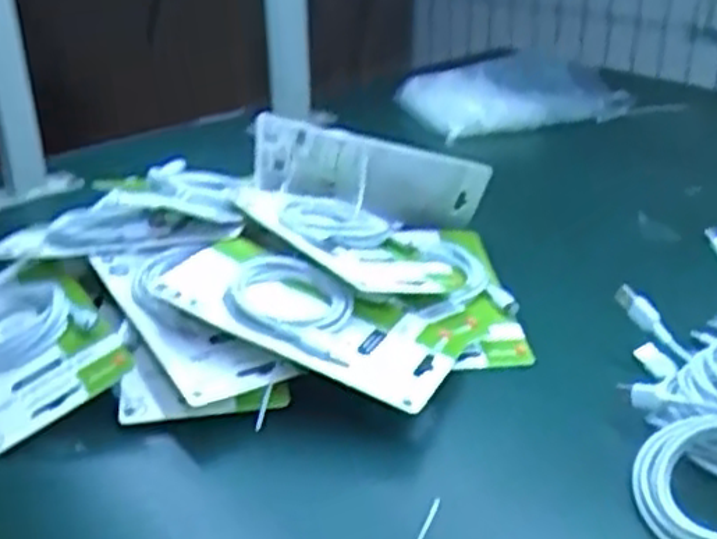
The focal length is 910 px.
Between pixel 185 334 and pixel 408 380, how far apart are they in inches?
5.36

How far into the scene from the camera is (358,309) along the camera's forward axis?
56.7cm

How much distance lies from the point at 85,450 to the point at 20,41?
211.9cm

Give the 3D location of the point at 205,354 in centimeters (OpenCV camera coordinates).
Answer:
(-9.1, 5.1, 54.0)

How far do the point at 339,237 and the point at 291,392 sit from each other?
114mm

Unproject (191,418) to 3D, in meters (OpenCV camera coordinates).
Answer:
(-0.097, 0.087, 0.524)

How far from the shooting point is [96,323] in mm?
563

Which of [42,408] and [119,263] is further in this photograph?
[119,263]

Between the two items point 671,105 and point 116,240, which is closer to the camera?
point 116,240

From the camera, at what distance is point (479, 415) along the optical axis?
0.555 meters

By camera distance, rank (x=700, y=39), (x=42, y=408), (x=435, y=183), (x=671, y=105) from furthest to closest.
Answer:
(x=700, y=39), (x=671, y=105), (x=435, y=183), (x=42, y=408)

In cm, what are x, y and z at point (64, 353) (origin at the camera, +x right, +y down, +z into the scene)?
(-18.3, 5.2, 56.5)

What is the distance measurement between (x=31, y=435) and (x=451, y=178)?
34.5 cm

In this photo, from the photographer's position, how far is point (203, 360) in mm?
539

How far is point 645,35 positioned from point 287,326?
1.220 metres

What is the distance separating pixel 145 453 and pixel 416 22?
1.438m

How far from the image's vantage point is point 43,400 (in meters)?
0.527

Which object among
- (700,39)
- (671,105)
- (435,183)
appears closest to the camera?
(435,183)

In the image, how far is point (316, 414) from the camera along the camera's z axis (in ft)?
1.764

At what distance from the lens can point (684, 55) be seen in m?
1.510

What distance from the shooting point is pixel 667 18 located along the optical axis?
4.995 ft

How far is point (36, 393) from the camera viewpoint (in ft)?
1.751

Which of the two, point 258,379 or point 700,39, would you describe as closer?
point 258,379
